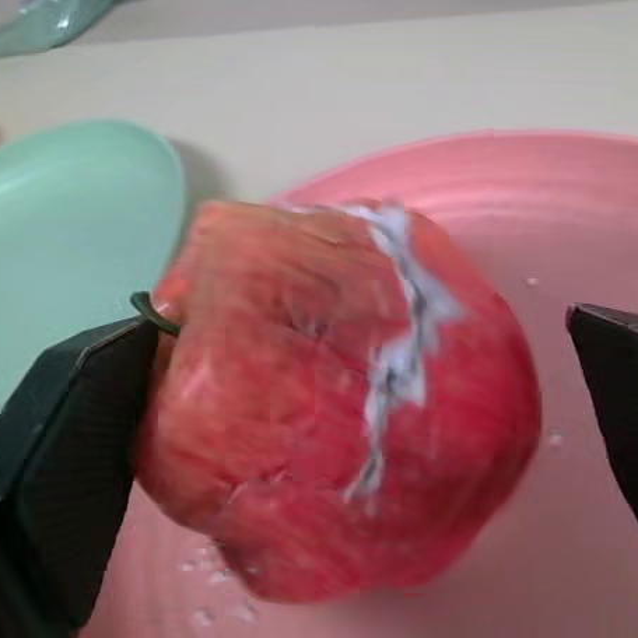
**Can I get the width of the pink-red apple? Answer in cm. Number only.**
6.1

